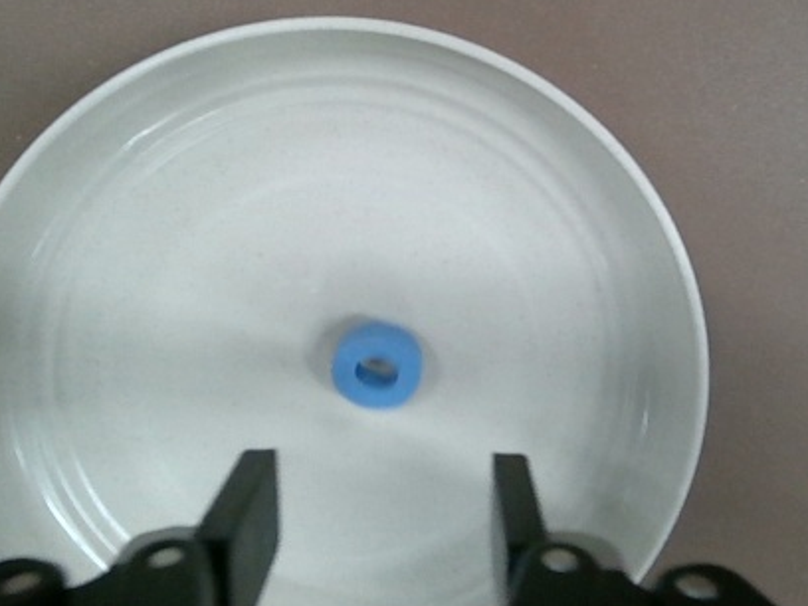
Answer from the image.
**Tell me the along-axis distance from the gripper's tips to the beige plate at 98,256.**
4.6 centimeters

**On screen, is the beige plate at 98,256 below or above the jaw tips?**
above

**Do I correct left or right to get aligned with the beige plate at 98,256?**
left

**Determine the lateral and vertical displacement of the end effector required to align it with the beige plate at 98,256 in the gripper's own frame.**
left 8.0 centimeters, up 4.5 centimeters

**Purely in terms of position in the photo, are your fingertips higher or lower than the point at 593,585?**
higher

